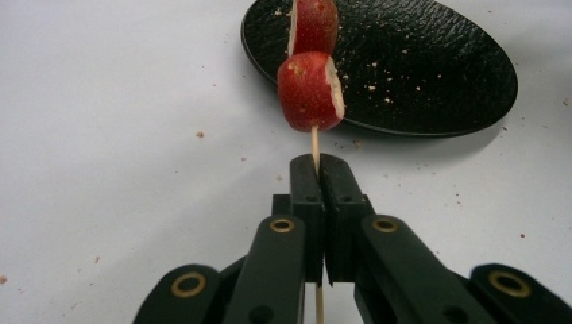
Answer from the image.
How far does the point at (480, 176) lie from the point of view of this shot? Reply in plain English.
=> From where the picture was taken, the point at (480, 176) is about 17.9 cm away.
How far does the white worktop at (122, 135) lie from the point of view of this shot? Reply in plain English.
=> From where the picture was taken, the white worktop at (122, 135) is about 17.2 cm away.
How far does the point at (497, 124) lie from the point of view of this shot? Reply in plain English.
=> From where the picture was taken, the point at (497, 124) is about 21.1 cm away.
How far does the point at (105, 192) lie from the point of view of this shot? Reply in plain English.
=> From where the picture was taken, the point at (105, 192) is about 14.9 cm away.
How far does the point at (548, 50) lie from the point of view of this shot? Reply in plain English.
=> From where the picture was taken, the point at (548, 50) is about 28.8 cm away.
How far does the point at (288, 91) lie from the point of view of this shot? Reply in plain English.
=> From where the picture was taken, the point at (288, 91) is about 9.8 cm away.
